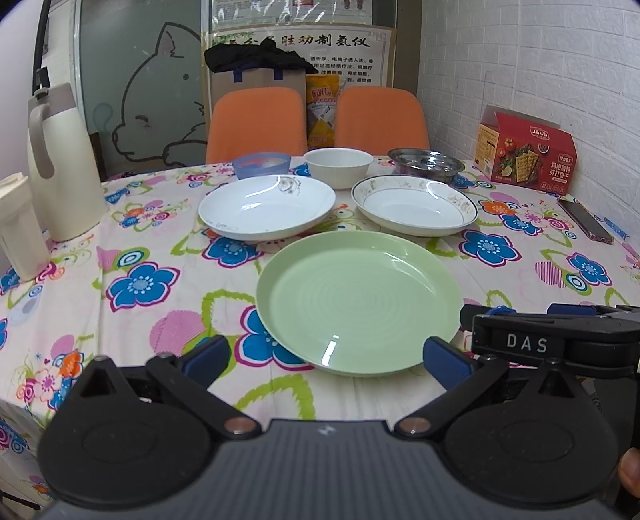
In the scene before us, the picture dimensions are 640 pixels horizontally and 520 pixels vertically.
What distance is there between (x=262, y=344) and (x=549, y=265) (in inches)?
13.63

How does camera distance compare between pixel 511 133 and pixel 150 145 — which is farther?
pixel 150 145

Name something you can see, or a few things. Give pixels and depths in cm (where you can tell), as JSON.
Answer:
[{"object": "green plate", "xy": [358, 298], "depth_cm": 26.0}, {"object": "blue bowl", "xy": [261, 163]}, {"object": "cream jug", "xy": [59, 160]}, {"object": "gold-rimmed plate", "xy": [414, 204], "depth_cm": 42.0}, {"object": "white container", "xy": [15, 227]}, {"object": "white bowl", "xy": [338, 166]}]

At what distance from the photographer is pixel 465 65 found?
33.09 inches

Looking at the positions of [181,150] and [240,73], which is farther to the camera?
[181,150]

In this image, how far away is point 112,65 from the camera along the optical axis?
0.980 m

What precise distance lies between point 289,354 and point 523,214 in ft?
1.439

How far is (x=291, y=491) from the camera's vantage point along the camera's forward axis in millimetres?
40

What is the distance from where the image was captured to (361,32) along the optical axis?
1081 millimetres

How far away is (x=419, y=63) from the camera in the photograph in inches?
46.71

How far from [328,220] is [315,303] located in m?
0.152

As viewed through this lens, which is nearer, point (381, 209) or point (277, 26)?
point (381, 209)

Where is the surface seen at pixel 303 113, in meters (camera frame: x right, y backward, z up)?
(-0.090, -0.900, 0.508)

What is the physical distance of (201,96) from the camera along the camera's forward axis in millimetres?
1219

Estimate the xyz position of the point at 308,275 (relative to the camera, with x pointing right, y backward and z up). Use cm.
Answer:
(-2.0, -28.3, -0.9)

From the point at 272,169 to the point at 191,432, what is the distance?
0.424 m

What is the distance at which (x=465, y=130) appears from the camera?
0.944 meters

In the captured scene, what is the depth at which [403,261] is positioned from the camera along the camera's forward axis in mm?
301
